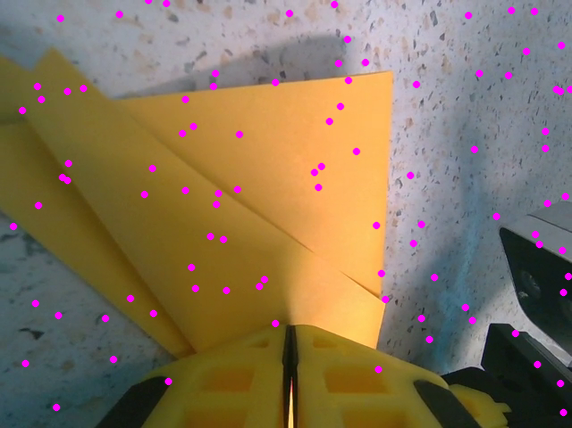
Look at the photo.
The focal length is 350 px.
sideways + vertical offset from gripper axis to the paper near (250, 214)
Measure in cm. Left by 0.9 cm; up by 3.8 cm
